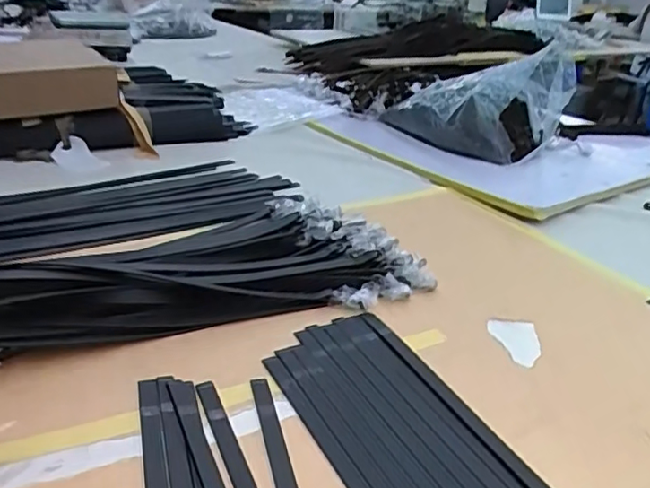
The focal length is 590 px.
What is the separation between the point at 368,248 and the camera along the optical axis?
75.7 cm

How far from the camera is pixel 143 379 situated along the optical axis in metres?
0.537

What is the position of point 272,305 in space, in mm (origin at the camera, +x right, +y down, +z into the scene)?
(-59, 69, 665)

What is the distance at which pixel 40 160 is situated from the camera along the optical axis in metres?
1.035

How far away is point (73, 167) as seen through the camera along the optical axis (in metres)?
1.058

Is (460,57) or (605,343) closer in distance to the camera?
(605,343)

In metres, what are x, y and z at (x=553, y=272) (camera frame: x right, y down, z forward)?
(0.321, 0.040, 0.832)

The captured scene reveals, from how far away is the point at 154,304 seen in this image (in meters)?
0.614

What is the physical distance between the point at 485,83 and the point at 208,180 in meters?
0.592

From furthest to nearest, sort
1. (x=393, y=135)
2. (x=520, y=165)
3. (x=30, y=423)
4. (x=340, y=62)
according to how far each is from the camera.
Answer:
(x=340, y=62) → (x=393, y=135) → (x=520, y=165) → (x=30, y=423)

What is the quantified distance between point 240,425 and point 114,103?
2.796 ft

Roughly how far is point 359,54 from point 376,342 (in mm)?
1645

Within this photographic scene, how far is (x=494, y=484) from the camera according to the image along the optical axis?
1.482ft

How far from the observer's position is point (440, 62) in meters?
2.084

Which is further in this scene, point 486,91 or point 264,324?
point 486,91

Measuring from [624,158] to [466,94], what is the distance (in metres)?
0.349

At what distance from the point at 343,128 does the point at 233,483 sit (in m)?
1.143

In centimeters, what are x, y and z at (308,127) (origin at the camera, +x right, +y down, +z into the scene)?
(-3.7, -26.9, 136.9)

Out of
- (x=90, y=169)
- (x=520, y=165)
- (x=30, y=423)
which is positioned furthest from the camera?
(x=520, y=165)

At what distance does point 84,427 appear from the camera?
47.7 centimetres

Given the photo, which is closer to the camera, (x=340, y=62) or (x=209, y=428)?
(x=209, y=428)

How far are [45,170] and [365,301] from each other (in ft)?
2.246

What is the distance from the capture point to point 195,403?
1.680 feet
